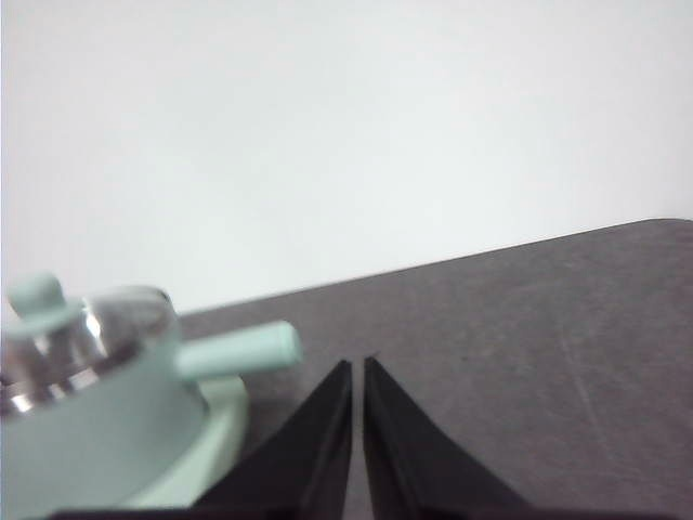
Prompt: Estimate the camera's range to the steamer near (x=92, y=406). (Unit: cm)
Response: 28.4 cm

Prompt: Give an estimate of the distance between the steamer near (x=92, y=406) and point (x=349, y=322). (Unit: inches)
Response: 14.3 in

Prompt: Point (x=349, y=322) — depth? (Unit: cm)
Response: 61.8 cm

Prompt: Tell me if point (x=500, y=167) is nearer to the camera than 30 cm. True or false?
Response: False

